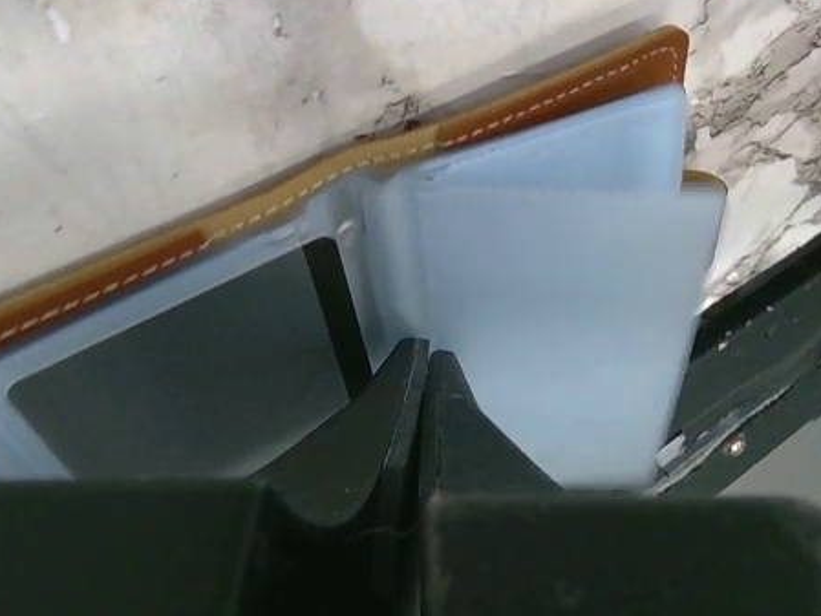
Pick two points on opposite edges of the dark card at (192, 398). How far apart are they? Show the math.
Physical size ≈ 5.3 cm
Opposite edges: (60, 461), (353, 322)
Size in the image = √((353 - 60)² + (461 - 322)²) = 324 px
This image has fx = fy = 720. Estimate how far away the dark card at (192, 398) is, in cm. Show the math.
Depth = focal length · physical size / size in the image = 720 · 5.3 / 324 = 11.8 cm
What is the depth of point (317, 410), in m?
0.142
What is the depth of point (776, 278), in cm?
27.0
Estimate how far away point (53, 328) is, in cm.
10.4
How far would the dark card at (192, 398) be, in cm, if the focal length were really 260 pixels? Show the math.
Depth = focal length · physical size / size in the image = 260 · 5.3 / 324 = 4.3 cm
